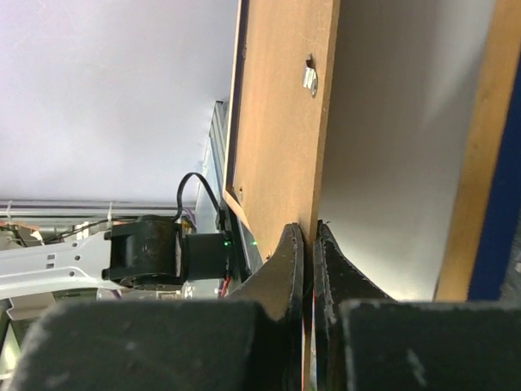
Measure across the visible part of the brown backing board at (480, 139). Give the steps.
Real span ≈ 1.2 cm
Edge pixels: (468, 137), (500, 144)
Apparent span = √((500 − 468)² + (144 − 137)²) = 33 px
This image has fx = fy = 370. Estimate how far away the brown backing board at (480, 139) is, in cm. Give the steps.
Depth = focal length × real span / apparent span = 370 × 1.2 / 33 = 13.5 cm
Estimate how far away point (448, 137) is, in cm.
17.4
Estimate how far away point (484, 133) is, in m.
0.137
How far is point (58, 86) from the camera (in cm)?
59.2
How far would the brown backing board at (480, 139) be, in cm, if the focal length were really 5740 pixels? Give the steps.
Depth = focal length × real span / apparent span = 5740 × 1.2 / 33 = 208.7 cm
